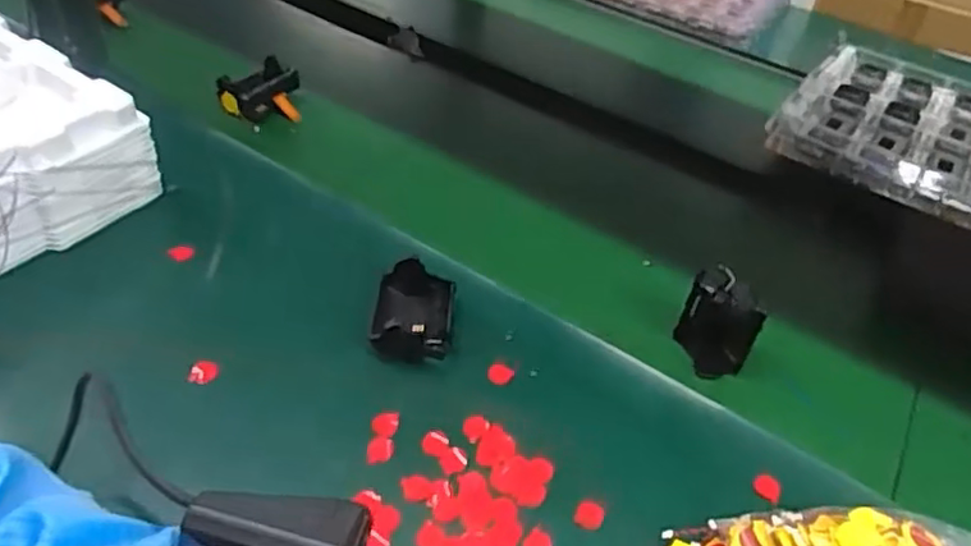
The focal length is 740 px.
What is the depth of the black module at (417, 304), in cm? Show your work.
Edges: (412, 257), (412, 364)
Real size ≈ 7.6 cm
Size in pixels = 364 - 257 = 107 px
Depth = focal length · real size / size in pixels = 740 · 7.6 / 107 = 52.6 cm
